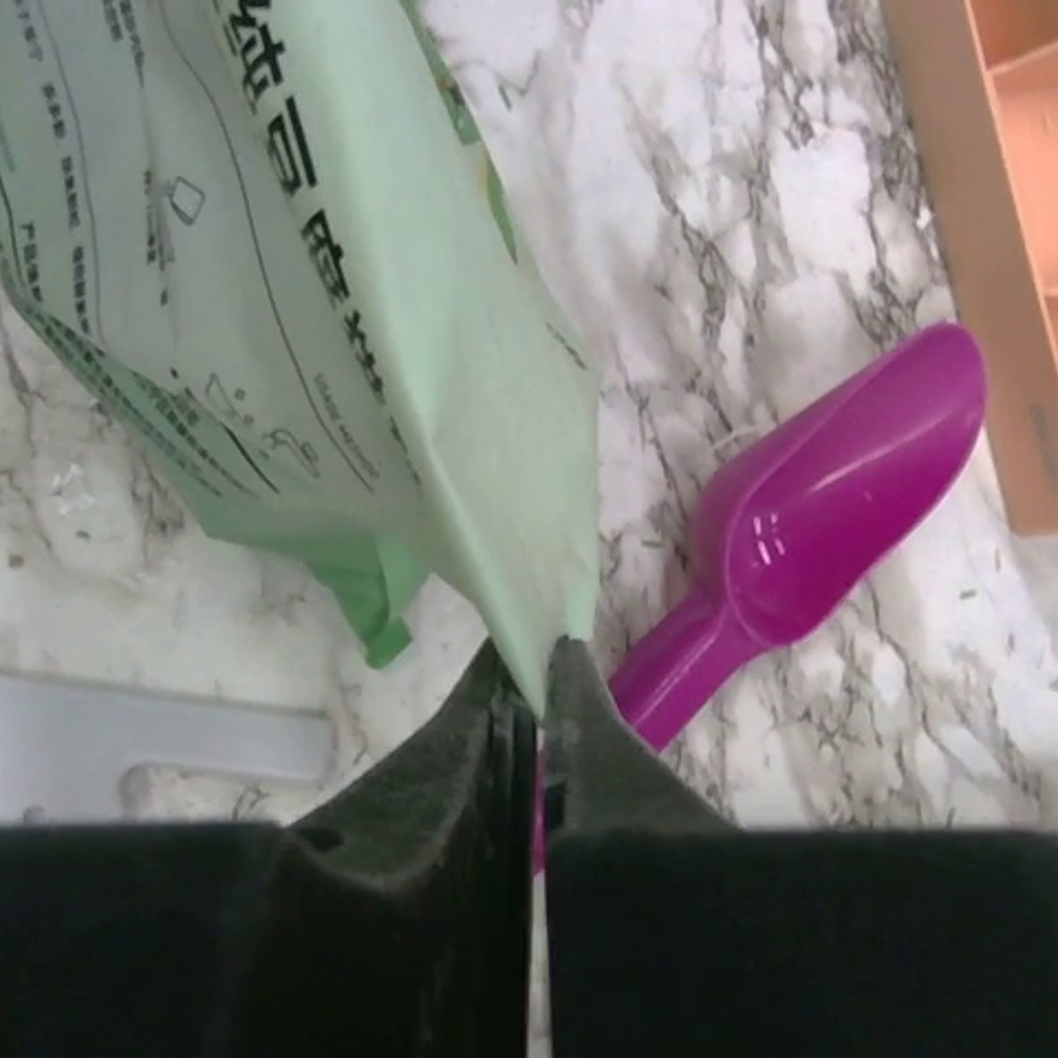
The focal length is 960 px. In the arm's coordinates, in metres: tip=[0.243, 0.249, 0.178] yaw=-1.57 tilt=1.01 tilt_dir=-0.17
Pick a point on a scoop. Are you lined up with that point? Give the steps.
Scoop: pixel (816, 501)
Spot straight below the gripper: (427, 649)
Error right in the picture ≈ 0.126 m
Error up in the picture ≈ 0.048 m
Picture right, in the arm's axes = (cos(yaw), sin(yaw)) = (cos(-1.57), sin(-1.57)) = (0.001, -1.000)
Picture up, in the arm's axes = (-sin(yaw), cos(yaw)) = (1.000, 0.001)
Move = error right · picture right + error up · picture up = 0.126 · (0.001, -1.000) + 0.048 · (1.000, 0.001) = (0.048, -0.126) m
New position = tip + move = (0.243, 0.249) + (0.048, -0.126) = (0.291, 0.123) m
Distance to move = √(0.048² + (-0.126)²) = 0.135 m
Lined up (within 0.02 m)? 0.135 ≥ 0.02, so no
